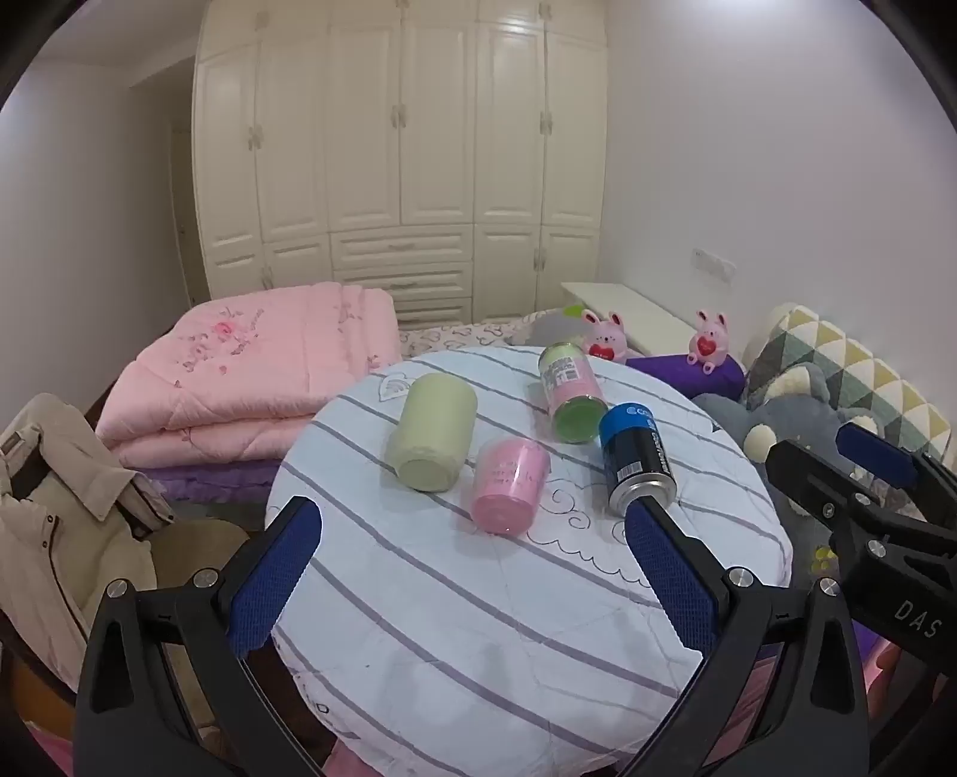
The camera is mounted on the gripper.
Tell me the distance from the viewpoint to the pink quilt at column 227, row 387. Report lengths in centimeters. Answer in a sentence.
It's about 77 cm away.
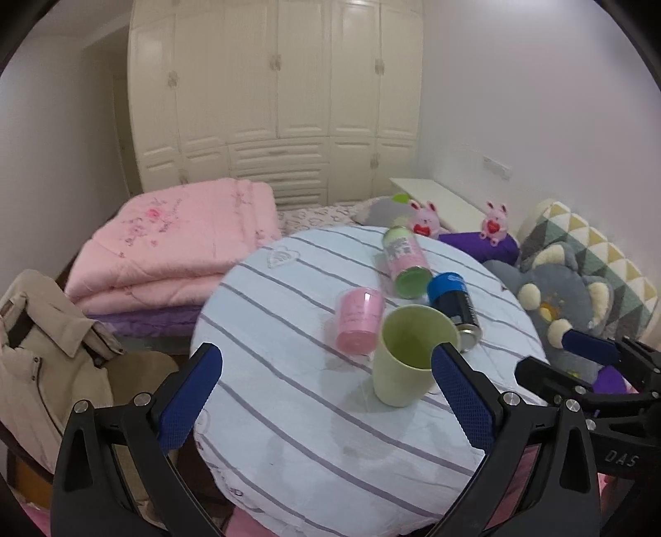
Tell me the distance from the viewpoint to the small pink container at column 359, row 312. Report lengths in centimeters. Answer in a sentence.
It's about 30 cm away.
